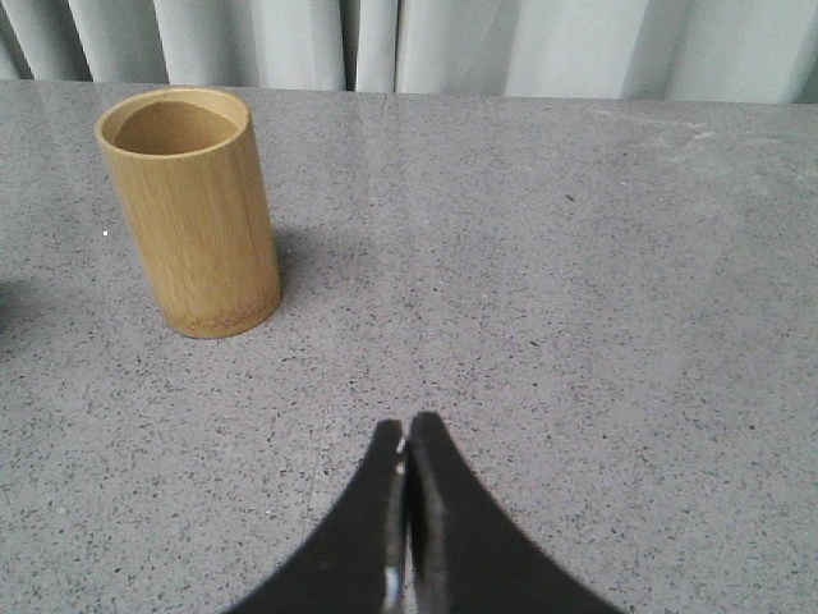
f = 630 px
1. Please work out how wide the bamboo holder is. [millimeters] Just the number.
73
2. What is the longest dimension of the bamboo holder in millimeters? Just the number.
147
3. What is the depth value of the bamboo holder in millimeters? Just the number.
332
